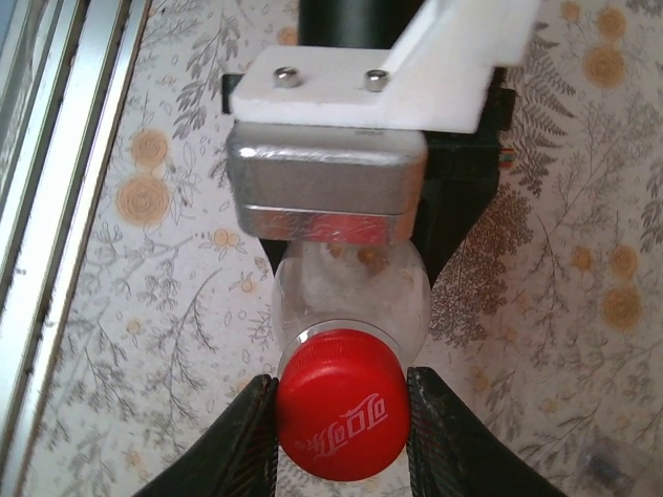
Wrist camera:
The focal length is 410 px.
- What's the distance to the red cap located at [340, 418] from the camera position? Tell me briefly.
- It's roughly 9 centimeters from the lens.
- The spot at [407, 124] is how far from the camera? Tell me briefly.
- About 8 centimeters from the camera.
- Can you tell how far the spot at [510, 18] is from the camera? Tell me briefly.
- 7 centimeters from the camera.
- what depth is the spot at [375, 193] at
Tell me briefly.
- Roughly 8 centimeters from the viewpoint.
